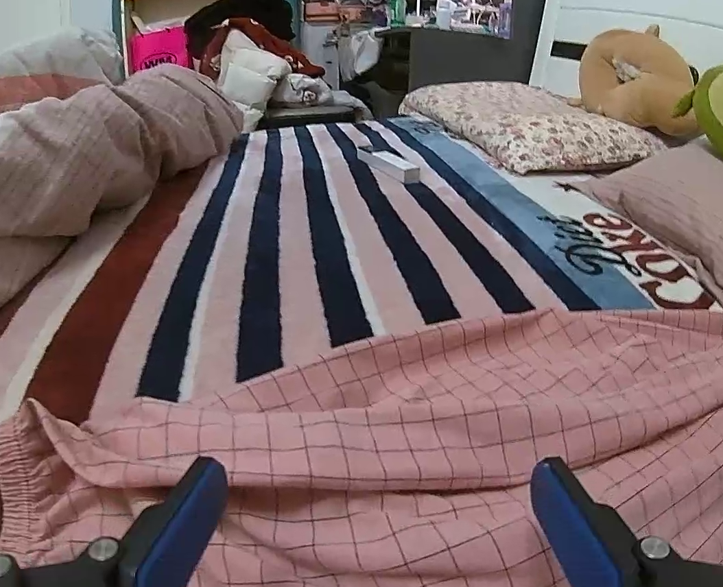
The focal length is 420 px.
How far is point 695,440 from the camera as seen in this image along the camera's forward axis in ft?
0.558

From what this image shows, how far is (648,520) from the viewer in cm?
13.8

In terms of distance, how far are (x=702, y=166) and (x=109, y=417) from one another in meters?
0.737

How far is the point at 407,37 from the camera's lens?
43.08 inches

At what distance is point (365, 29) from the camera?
2131 mm

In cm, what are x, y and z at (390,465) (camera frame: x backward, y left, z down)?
(-17.4, -1.3, 7.6)

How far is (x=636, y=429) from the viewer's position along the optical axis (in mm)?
178

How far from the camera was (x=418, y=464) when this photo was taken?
0.576 ft

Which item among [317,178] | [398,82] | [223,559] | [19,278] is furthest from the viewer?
[398,82]

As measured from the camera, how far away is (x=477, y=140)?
75.4cm

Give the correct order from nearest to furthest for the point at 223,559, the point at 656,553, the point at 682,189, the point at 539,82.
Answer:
1. the point at 656,553
2. the point at 223,559
3. the point at 682,189
4. the point at 539,82

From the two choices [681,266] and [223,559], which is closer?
[223,559]

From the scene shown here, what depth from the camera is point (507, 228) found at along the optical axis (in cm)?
46.1

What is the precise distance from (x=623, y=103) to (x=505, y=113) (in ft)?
0.894

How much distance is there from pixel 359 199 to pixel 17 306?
1.425 feet

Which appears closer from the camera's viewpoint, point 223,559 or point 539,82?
point 223,559

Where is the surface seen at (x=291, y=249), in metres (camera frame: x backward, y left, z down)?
(-0.422, 0.071, -0.045)

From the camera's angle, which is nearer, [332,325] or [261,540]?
[261,540]

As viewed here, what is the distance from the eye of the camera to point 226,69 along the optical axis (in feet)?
4.808

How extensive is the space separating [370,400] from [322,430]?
0.053 m

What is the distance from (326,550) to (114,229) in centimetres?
50.5

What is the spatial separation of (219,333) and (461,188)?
408 millimetres

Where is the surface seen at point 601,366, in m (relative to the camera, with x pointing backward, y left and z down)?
(-0.249, -0.163, 0.046)
